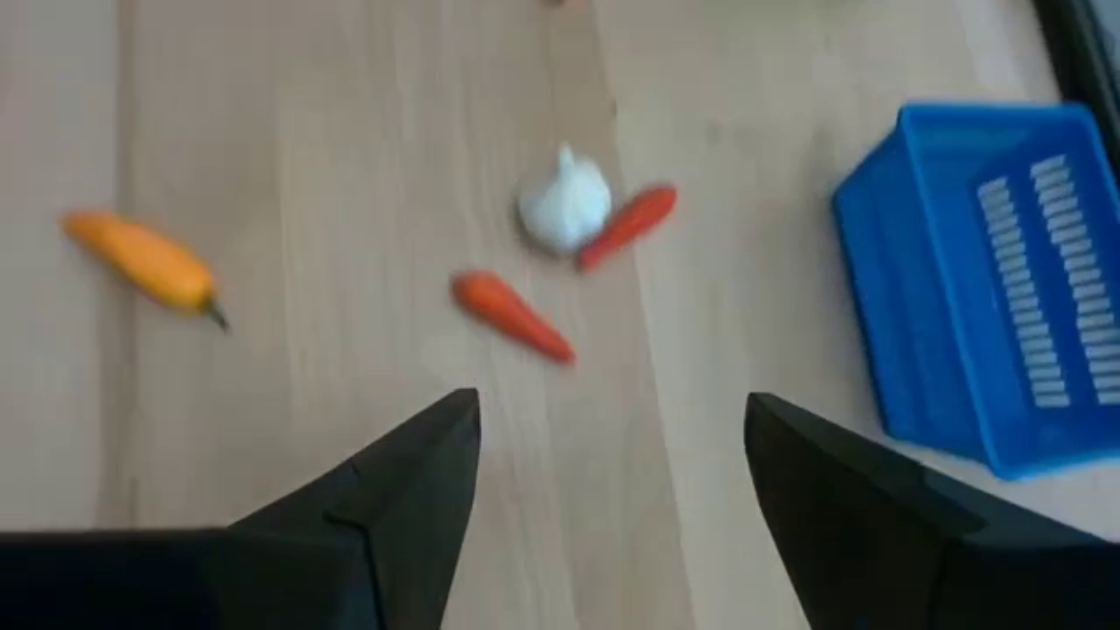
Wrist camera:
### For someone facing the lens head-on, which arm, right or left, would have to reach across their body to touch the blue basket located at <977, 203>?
Right

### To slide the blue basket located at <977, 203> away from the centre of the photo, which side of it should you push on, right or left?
Left

